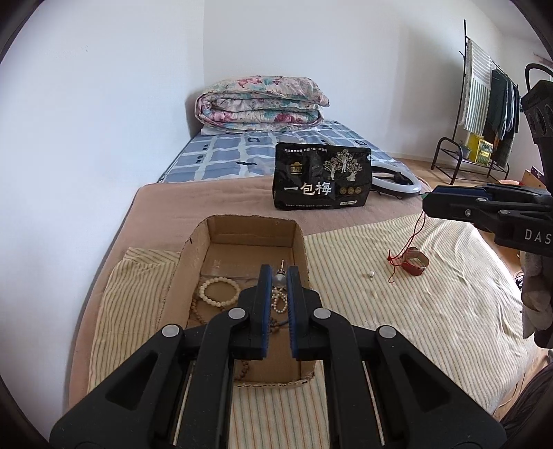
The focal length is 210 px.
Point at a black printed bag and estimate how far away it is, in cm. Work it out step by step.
Position in the image: (314, 175)
Endpoints: (321, 208), (323, 144)
Apparent size = √((323 - 321)² + (208 - 144)²) = 64 px
Real size ≈ 14.7 cm
Depth = focal length · real size / apparent size = 210 · 14.7 / 64 = 48.2 cm
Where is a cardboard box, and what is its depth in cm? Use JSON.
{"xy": [231, 247], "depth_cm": 37.6}
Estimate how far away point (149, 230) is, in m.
0.41
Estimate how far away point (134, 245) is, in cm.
36.6
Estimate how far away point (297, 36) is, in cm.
113.3
